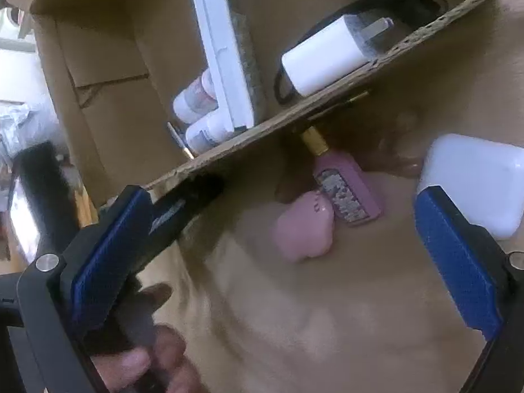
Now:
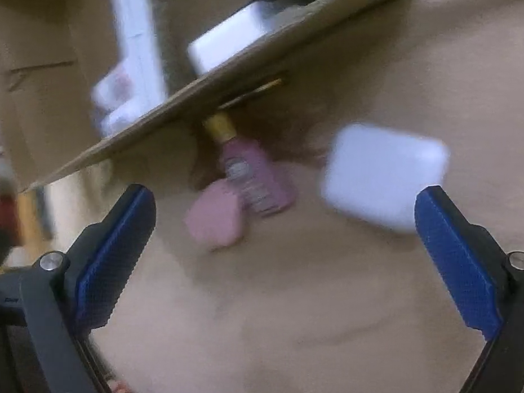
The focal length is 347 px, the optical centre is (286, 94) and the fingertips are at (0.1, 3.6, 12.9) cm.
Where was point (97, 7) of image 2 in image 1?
[169, 22]
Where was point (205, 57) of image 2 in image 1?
[297, 71]
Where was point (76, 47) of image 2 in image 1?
[147, 61]
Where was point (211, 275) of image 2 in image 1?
[296, 284]
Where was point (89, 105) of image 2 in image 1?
[166, 118]
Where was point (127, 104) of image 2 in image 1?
[207, 117]
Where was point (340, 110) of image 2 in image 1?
[432, 120]
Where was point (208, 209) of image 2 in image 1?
[297, 220]
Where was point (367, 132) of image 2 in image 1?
[459, 142]
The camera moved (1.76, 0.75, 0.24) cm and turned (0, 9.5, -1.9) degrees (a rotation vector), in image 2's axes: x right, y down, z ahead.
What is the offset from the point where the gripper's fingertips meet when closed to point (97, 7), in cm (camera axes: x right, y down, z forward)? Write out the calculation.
Match in image 1: (169, 22)
Lens distortion: too large to triangulate
Depth ~ 26.6 cm
Right of the camera ~ -16.6 cm
Down from the camera ~ -7.7 cm
From the fingertips = (right, down, depth) - fingertips = (-16.6, -7.7, 26.6) - (0.1, 3.6, 12.9) = (-16.7, -11.3, 13.7) cm
Would closing now pinch that exact spot? no
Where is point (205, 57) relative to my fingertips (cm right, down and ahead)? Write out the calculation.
Match in image 1: (297, 71)
Lens distortion: small
With the camera's turn undone = (297, 71) rotated by (0, -9.5, 1.9) degrees = (240, 70)
Disparity in x = 240 - 205 = 35 px
Pixels from centre = 240 - 286 = -46 px
Depth = (focal length * move right - pixels from centre * move ahead) / disparity = (347 * 1.76 - (-46) * 0.24) / 35 = (610.72 - (-11.04)) / 35 = 621.76 / 35 = 17.8 cm
Right of the camera = (x - centre x) * depth / focal length = (205 - 286) * 17.8 / 347 = -4.2 cm
Down from the camera = (y - centre y) * depth / focal length = (57 - 94) * 17.8 / 347 = -1.9 cm
From the fingertips = (right, down, depth) - fingertips = (-4.2, -1.9, 17.8) - (0.1, 3.6, 12.9) = (-4.3, -5.5, 4.9) cm
Would closing now pinch that exact spot? no
